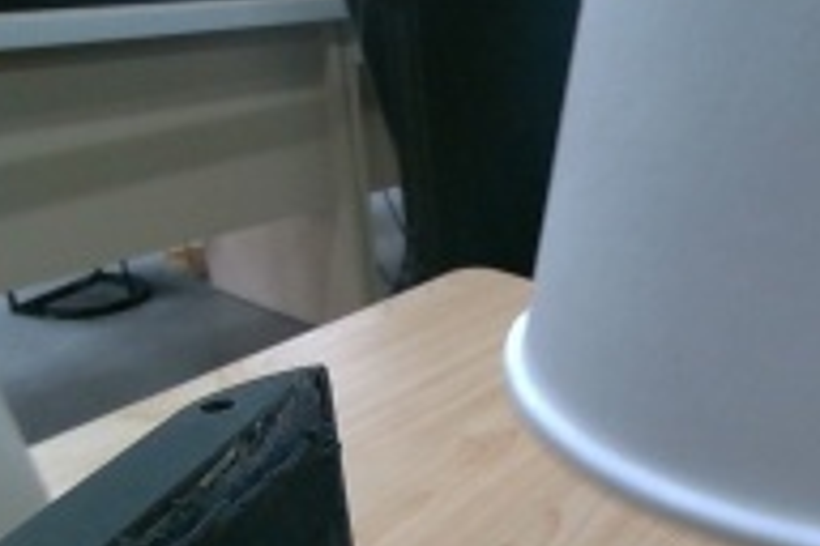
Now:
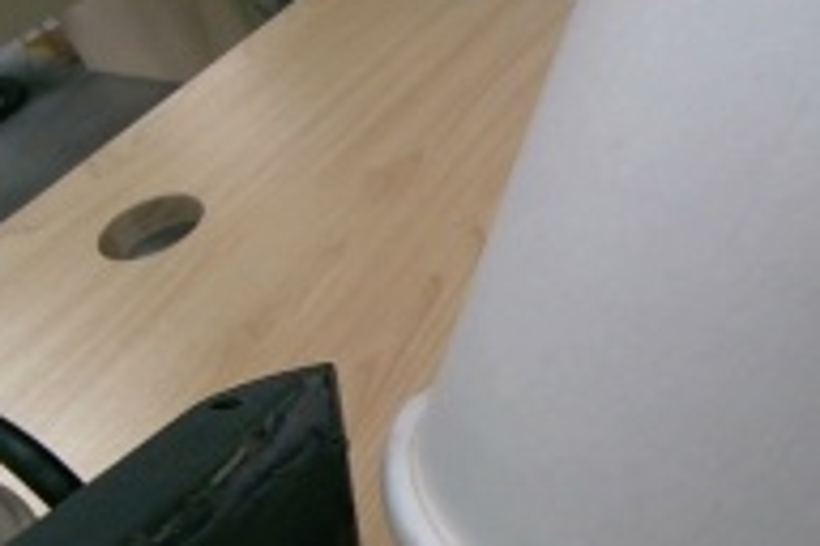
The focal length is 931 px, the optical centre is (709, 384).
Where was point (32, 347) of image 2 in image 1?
hidden
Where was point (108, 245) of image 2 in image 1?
hidden
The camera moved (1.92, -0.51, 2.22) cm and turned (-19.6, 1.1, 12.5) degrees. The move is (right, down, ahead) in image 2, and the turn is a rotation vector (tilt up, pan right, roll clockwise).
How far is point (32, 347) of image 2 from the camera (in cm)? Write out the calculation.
Same point in image 1: hidden, so can't triangulate
Depth by eye ~ 38.4 cm
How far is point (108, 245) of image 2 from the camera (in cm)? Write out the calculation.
Same point in image 1: hidden, so can't triangulate
Depth by eye ~ 42.9 cm
